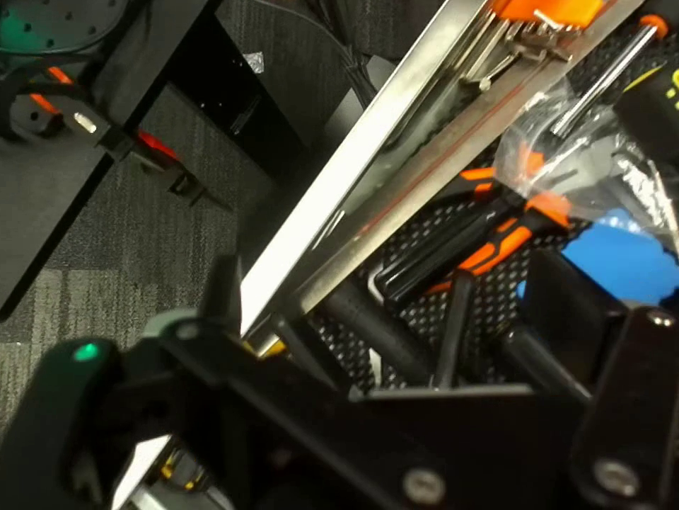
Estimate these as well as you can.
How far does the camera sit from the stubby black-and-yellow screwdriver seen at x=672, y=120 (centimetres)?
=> 24.3 cm
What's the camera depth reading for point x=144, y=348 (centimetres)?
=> 10.6 cm
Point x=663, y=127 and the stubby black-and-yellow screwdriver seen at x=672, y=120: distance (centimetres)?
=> 0.5 cm
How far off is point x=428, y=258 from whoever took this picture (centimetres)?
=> 27.5 cm
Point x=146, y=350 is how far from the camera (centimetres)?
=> 10.5 cm
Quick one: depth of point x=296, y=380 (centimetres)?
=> 8.6 cm
